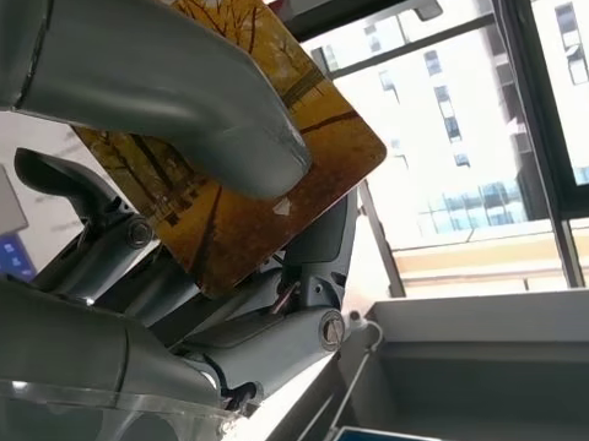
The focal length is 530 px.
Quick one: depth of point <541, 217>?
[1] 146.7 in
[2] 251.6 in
1
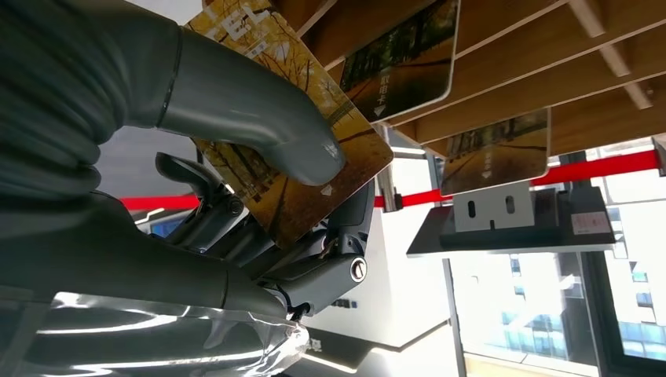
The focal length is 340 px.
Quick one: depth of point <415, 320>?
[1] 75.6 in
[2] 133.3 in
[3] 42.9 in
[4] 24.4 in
2
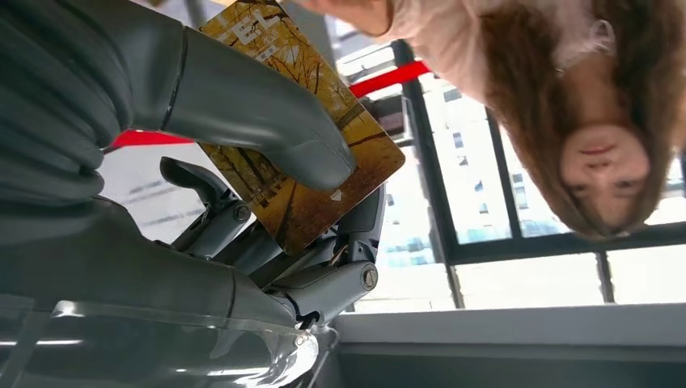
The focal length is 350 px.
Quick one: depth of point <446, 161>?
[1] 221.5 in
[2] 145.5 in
2
